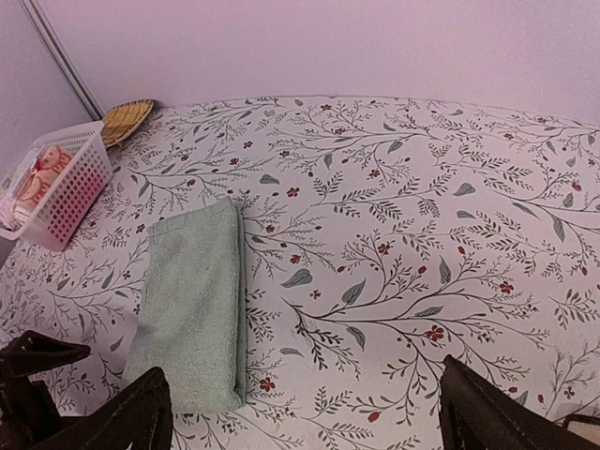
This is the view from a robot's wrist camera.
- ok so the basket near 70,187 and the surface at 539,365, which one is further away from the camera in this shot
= basket near 70,187
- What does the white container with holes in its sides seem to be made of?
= Plastic
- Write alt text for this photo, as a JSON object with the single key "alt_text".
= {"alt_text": "A folded grey-green cloth and a white basket on a floral-patterned surface, seen from a gripper's camera"}
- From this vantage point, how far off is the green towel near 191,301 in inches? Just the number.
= 12.6
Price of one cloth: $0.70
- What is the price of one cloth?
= $0.70
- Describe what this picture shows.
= A folded grey-green cloth lies on a surface with a leaf and flower pattern, near a white basket holding pinkish items and a tan woven-looking object, with dark gripper parts along the bottom edge.
